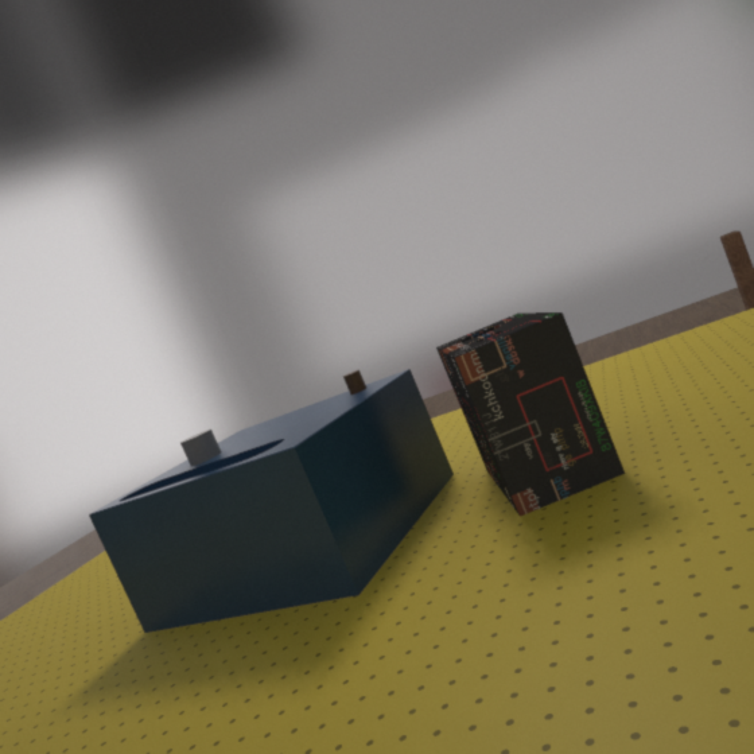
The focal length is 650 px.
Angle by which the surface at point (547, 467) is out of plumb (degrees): 0
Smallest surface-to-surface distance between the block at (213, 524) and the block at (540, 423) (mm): 23
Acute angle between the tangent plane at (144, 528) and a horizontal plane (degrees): 90
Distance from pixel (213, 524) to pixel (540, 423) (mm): 147
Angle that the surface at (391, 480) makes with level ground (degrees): 90
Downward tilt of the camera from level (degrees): 5
